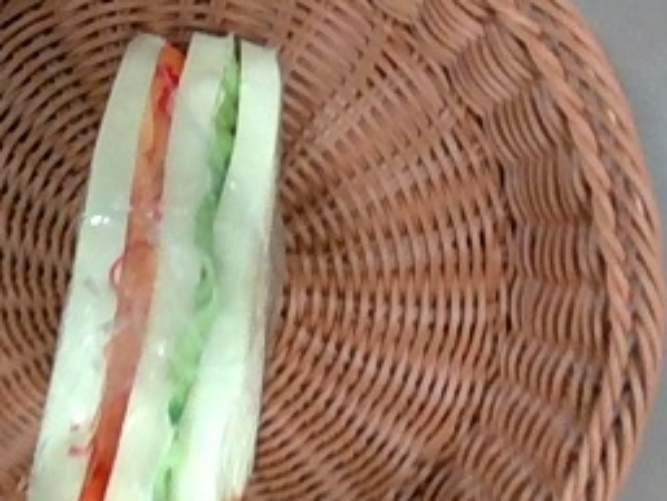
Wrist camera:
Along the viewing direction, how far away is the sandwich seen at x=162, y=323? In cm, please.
About 25.5 centimeters

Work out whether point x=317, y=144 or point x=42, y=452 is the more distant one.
Point x=317, y=144

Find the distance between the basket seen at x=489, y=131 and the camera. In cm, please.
About 31.5 centimeters

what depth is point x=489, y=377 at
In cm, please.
About 34.1 centimeters

